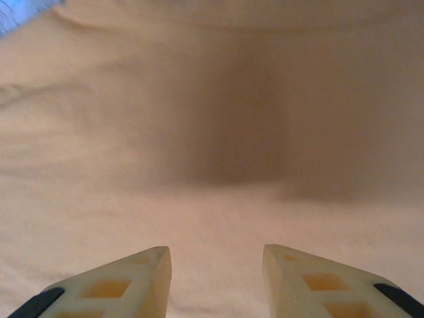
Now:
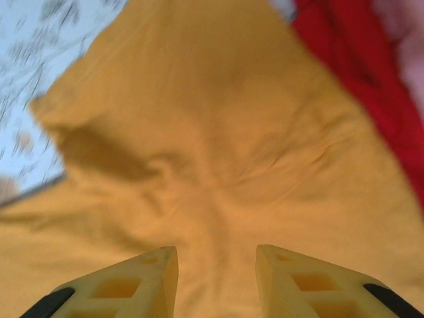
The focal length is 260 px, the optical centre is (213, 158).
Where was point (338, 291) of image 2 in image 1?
on the gripper
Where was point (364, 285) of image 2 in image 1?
on the gripper
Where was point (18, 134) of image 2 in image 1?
out of view
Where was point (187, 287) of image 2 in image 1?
[367, 213]
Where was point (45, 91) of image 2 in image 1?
out of view
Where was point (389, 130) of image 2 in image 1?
out of view
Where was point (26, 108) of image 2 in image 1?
out of view
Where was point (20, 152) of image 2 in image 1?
out of view
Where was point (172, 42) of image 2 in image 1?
out of view
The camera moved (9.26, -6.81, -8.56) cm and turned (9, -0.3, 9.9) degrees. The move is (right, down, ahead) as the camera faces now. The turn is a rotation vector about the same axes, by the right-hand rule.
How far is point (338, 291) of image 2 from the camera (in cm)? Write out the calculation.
In image 1: it moves with the camera, so can't triangulate
Estimated depth ≈ 6.2 cm
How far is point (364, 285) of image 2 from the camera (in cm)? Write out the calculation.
In image 1: it moves with the camera, so can't triangulate
Estimated depth ≈ 6.2 cm
